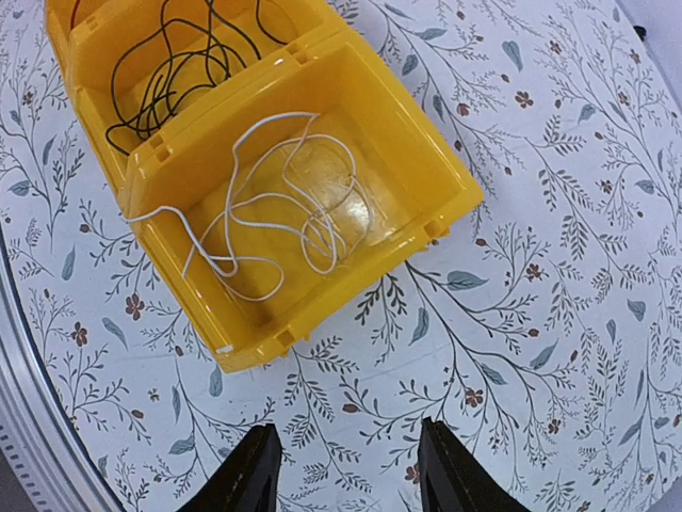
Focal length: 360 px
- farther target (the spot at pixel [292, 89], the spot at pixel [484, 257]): The spot at pixel [484, 257].
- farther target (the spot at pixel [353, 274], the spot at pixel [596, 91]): The spot at pixel [596, 91].
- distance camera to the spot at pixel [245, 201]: 9.4 in.
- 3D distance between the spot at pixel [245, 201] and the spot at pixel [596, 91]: 13.0 in.
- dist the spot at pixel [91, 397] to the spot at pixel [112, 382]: 1.2 in.
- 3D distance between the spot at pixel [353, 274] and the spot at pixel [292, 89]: 4.2 in.
